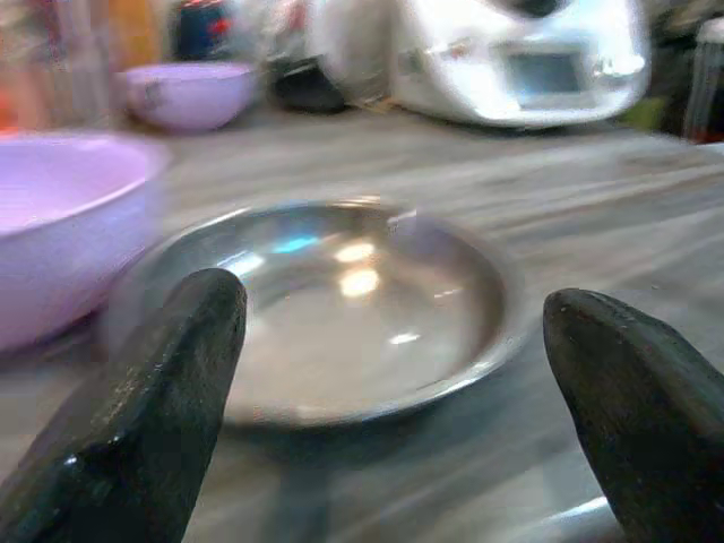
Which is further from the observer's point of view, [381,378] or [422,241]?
[422,241]

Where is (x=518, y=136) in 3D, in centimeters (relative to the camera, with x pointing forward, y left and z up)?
(51.6, -17.5, 15.2)

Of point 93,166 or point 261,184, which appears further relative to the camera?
point 261,184

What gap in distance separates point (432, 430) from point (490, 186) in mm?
258

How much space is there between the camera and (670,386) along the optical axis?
0.212 ft

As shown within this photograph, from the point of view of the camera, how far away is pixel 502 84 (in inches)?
19.68

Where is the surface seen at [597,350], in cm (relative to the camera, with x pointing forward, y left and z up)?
(8.1, -4.1, -1.4)

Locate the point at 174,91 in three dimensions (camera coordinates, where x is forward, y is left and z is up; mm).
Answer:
(470, 194, 185)

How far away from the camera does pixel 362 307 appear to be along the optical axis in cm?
21.2

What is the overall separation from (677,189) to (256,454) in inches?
15.01

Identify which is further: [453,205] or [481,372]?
[453,205]

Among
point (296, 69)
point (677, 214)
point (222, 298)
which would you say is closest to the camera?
point (222, 298)

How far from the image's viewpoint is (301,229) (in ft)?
0.783

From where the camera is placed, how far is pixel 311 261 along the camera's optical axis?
232 millimetres

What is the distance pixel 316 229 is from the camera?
240mm

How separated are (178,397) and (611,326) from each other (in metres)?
0.071

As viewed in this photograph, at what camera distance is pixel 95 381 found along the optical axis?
0.203ft

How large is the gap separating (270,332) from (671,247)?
0.797ft

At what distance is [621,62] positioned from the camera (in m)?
0.528

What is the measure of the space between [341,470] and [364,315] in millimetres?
79

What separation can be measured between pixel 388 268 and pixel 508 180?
201mm

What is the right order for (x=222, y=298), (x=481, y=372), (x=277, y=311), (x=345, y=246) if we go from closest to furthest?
1. (x=222, y=298)
2. (x=481, y=372)
3. (x=277, y=311)
4. (x=345, y=246)

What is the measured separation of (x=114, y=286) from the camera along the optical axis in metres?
0.180
